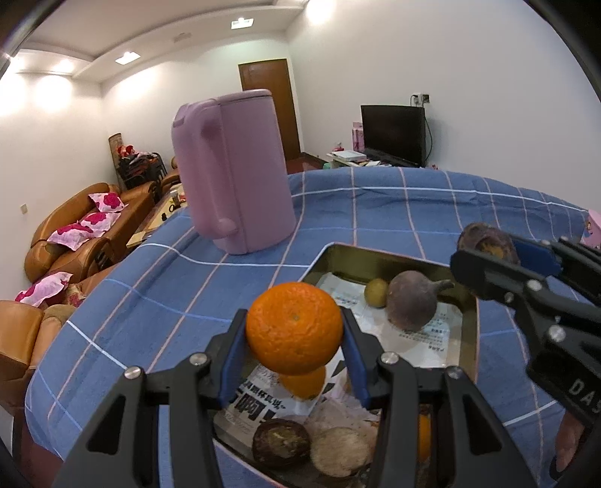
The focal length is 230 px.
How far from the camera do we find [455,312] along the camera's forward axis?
0.178m

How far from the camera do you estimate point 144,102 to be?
269.3 centimetres

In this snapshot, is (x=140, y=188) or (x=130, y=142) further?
(x=130, y=142)

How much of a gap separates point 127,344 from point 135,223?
2410 mm

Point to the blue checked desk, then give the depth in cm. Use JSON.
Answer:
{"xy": [375, 210], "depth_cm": 34.9}

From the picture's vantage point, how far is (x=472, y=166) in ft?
3.405

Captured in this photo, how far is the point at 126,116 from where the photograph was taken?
269.0cm

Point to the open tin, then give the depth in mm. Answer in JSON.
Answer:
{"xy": [390, 258], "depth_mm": 199}

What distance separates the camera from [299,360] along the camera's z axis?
0.291 ft

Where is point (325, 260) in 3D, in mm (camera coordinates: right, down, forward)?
(31, 4, 226)

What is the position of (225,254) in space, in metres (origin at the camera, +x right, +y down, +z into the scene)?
(-0.099, -0.003, 0.323)

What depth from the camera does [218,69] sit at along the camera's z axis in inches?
112.00

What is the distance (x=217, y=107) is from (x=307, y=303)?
9.11 inches

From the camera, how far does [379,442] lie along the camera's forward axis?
47 mm

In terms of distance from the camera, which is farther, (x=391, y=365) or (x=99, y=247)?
(x=99, y=247)

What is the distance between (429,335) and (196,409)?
191 mm

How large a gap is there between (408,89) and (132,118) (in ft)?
13.797

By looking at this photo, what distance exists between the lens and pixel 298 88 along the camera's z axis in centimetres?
333.2

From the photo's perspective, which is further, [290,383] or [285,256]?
[285,256]

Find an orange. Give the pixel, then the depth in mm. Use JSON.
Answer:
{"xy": [294, 327], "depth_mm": 92}
